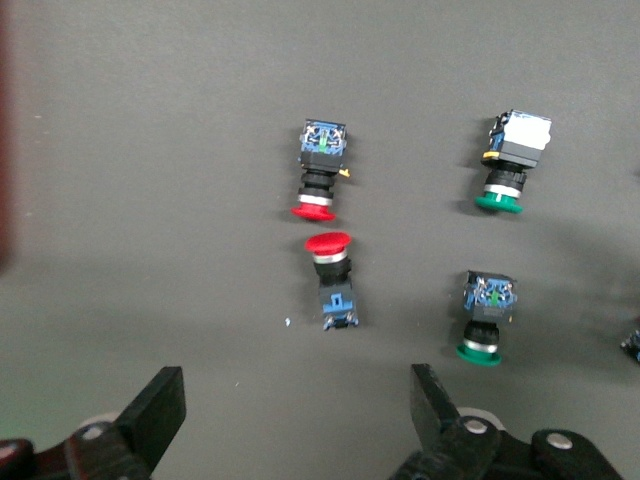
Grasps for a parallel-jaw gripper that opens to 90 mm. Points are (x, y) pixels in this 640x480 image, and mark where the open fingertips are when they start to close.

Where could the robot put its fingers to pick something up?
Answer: [[466, 153], [535, 171]]

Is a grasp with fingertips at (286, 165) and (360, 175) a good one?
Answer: Yes

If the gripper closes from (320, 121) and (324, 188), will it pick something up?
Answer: No

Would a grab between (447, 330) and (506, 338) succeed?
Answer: Yes

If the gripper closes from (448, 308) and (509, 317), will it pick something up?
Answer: Yes

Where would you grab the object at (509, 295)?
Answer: [[454, 353], [506, 269]]

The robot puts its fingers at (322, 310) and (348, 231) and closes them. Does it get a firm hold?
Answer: No

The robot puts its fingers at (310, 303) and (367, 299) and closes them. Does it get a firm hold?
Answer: Yes

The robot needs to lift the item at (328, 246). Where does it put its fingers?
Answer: [[307, 280], [363, 273]]

